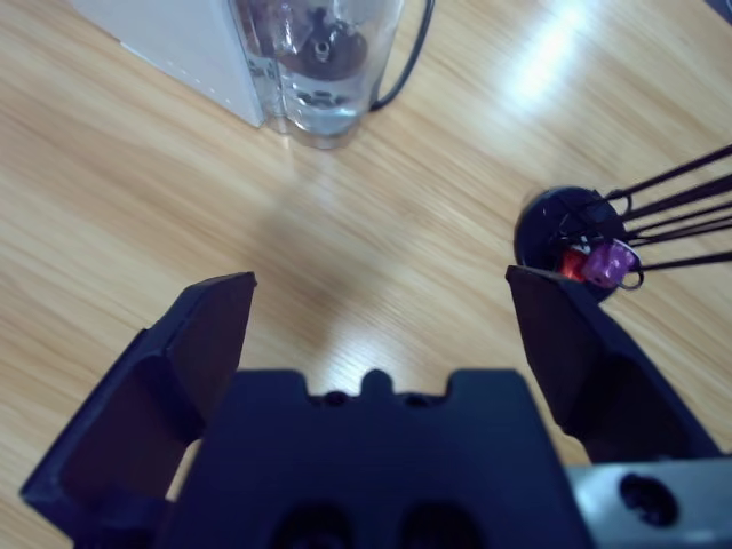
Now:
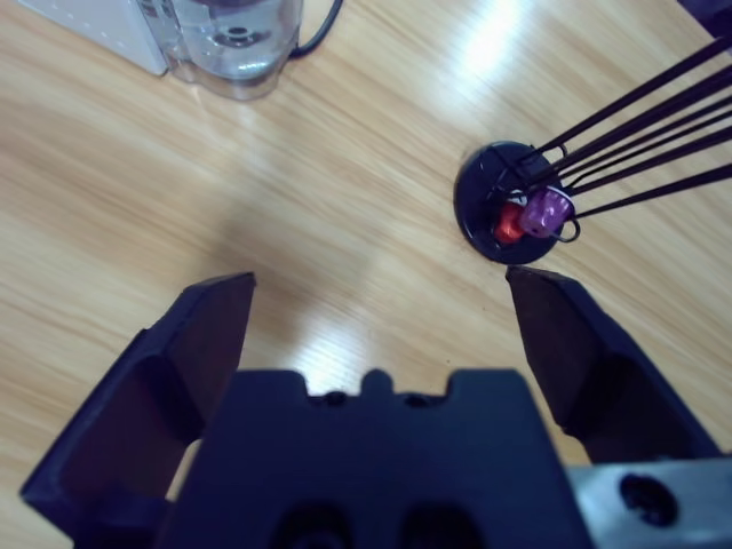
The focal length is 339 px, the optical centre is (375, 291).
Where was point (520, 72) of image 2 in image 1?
[587, 119]
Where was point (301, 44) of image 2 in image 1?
[379, 97]
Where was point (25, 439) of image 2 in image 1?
hidden
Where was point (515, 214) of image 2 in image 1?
[578, 262]
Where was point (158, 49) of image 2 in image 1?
[259, 106]
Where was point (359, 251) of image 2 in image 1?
[419, 286]
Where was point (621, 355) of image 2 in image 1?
on the gripper
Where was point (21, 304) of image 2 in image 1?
[127, 318]
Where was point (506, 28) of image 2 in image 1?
[573, 76]
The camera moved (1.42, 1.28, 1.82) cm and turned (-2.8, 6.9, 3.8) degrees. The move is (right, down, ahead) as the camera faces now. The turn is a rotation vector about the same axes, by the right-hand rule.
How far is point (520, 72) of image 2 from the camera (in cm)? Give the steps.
In image 1: (587, 119)
Lens distortion: small
Corrected for the turn = (587, 119) rotated by (2.8, -6.9, -3.8) degrees = (527, 97)
Parallax in y = 97 - 72 = 25 px
Pixels from centre = 97 - 291 = -194 px
Depth = (focal length * move down - pixels from centre * move ahead) / parallax = (339 * 1.28 - (-194) * 1.82) / 25 = (433.92 - (-353.08)) / 25 = 787 / 25 = 31.5 cm
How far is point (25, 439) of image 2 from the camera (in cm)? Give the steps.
In image 1: hidden, so can't triangulate
Estimated depth: about 20.9 cm
